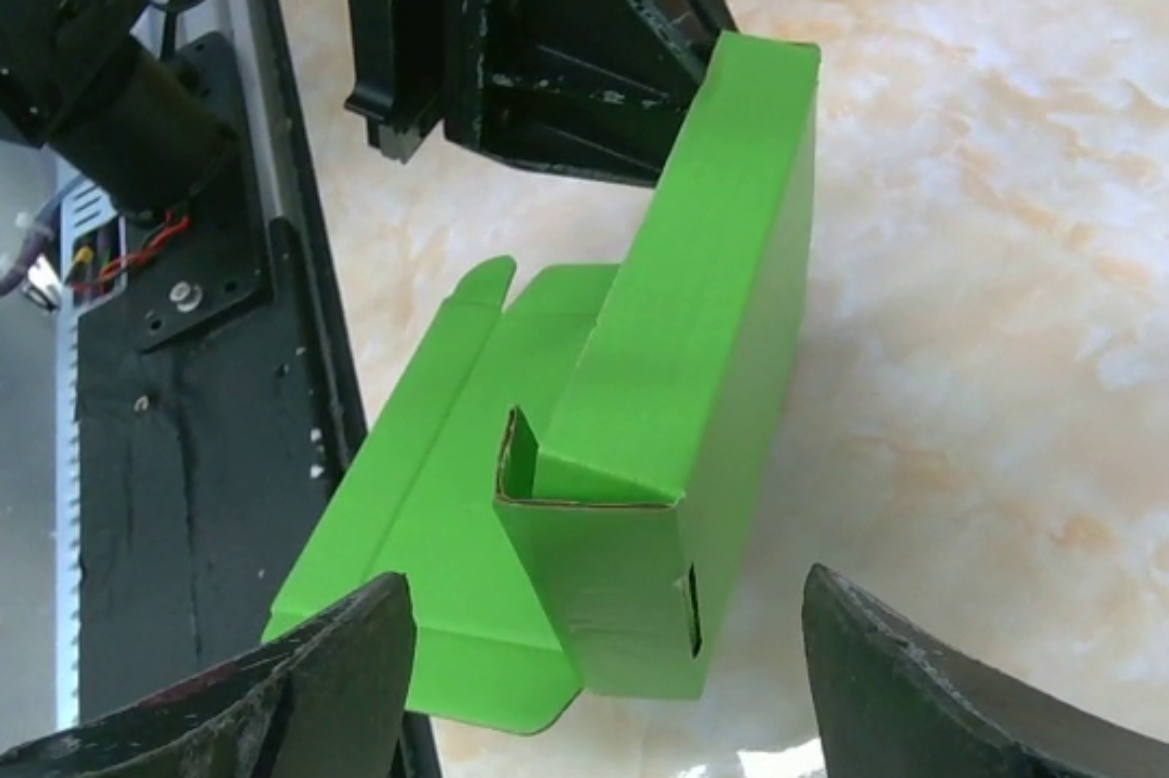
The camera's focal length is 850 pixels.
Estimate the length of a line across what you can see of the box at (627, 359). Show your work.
Actual size ≈ 17.6 cm
Edges: (451, 719), (785, 41)
Apparent size = sqrt((785 - 451)^2 + (719 - 41)^2) = 756 px
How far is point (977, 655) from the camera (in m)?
0.24
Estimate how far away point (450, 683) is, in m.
0.21
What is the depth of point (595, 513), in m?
0.13
